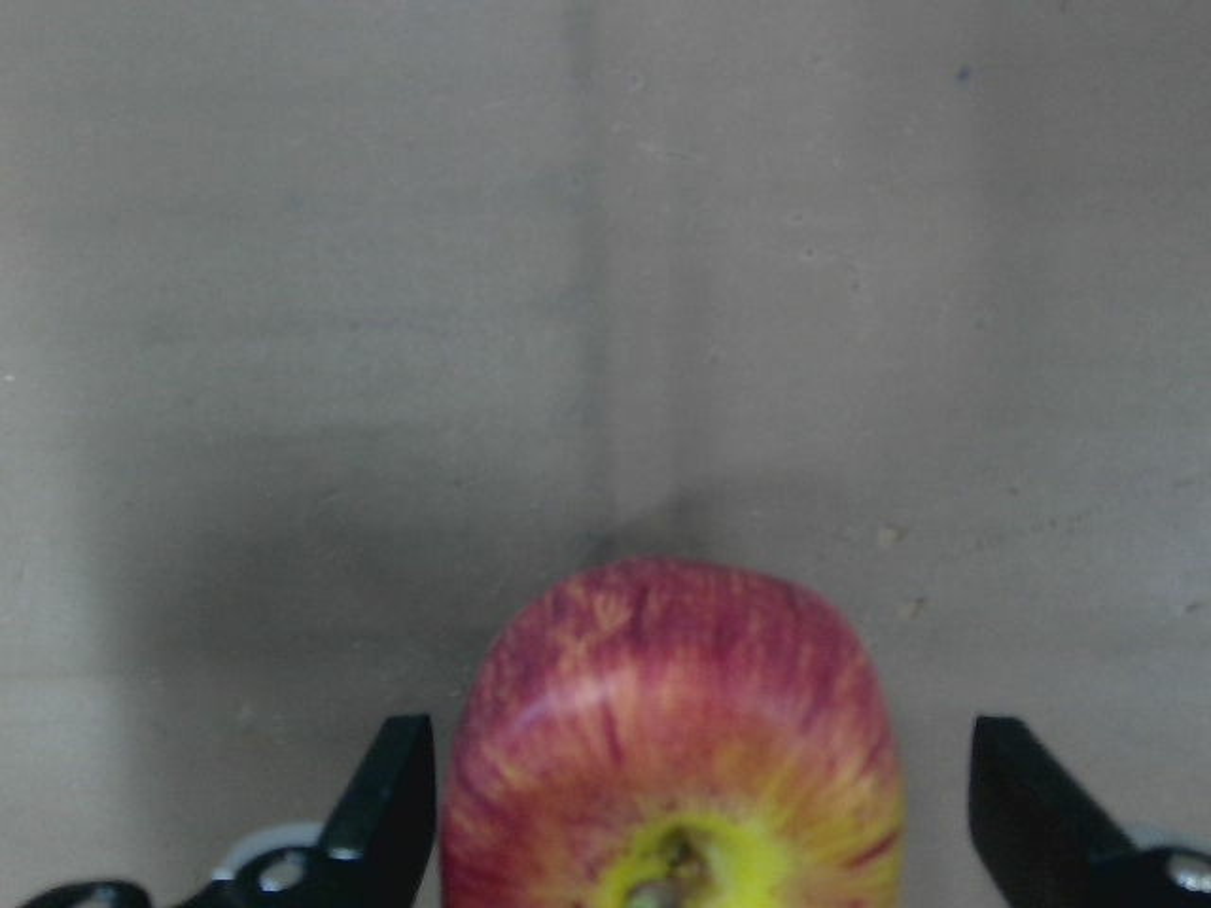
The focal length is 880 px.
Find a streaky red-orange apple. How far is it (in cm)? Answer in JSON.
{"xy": [670, 757], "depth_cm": 10.4}
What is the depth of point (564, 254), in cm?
15.1
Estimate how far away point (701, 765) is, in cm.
10.4
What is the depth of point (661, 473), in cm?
15.6
